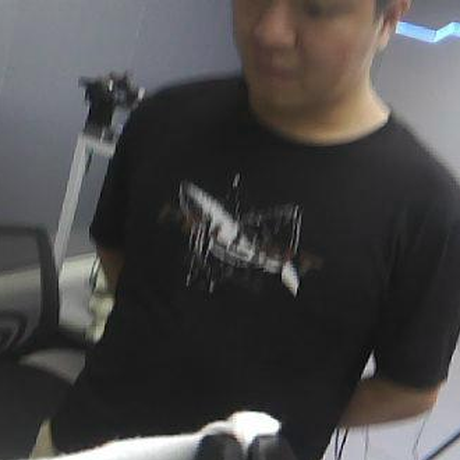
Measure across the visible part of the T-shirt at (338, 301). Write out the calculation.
True span ≈ 39.9 cm
Edges: (124, 259), (459, 325)
Span in the image = √((459 - 124)² + (325 - 259)²) = 341 px
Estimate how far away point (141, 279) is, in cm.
82.2
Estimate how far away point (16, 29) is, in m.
3.175
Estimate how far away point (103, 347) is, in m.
0.903
